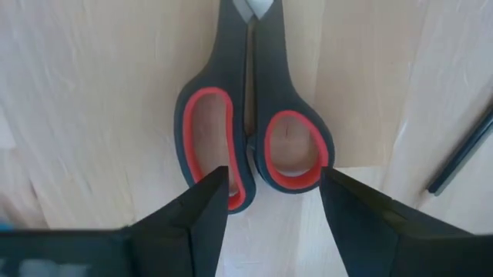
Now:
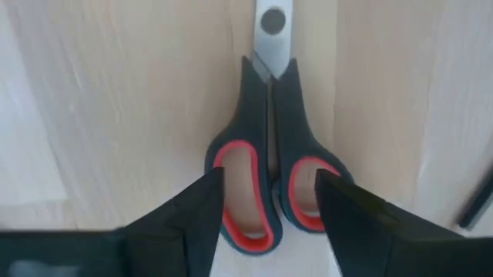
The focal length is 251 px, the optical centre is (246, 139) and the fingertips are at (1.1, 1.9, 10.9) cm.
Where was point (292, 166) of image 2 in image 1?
[270, 120]
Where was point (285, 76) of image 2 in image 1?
[268, 17]
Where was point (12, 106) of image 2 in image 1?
out of view
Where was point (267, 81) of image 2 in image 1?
[248, 20]
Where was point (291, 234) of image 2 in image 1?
[264, 191]
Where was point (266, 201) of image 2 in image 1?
[241, 158]
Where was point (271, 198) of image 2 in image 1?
[245, 155]
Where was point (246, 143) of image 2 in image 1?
[221, 91]
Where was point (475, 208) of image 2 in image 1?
[446, 172]
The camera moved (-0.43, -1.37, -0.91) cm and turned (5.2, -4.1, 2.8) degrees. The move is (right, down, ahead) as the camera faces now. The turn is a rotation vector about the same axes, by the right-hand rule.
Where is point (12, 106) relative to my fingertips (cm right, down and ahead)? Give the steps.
In image 1: out of view, so can't triangulate
Estimated depth ~ 11.8 cm
Right of the camera ~ -11.2 cm
Down from the camera ~ -1.6 cm
Offset = (right, down, depth) - fingertips = (-11.2, -1.6, 11.8) - (1.1, 1.9, 10.9) = (-12.3, -3.5, 0.9) cm
Between the fingers? no
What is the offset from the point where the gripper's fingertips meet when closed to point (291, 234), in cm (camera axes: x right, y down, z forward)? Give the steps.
In image 1: (264, 191)
Lens distortion: small
Without the rotation = (264, 191) rotated by (-5.2, 4.1, -2.8) degrees = (286, 214)
Shift in y = 214 - 234 = -20 px
Pixels from centre = 214 - 139 = 75 px
Depth = (focal length * move down - pixels from centre * move ahead) / shift = (251 * (-1.37) - 75 * (-0.91)) / (-20) = (-343.87 - (-68.25)) / (-20) = -275.62 / (-20) = 13.8 cm
Right of the camera = (x - centre x) * depth / focal length = (291 - 246) * 13.8 / 251 = 2.5 cm
Down from the camera = (y - centre y) * depth / focal length = (234 - 139) * 13.8 / 251 = 5.2 cm
Offset = (right, down, depth) - fingertips = (2.5, 5.2, 13.8) - (1.1, 1.9, 10.9) = (1.4, 3.3, 2.9) cm
Between the fingers? no
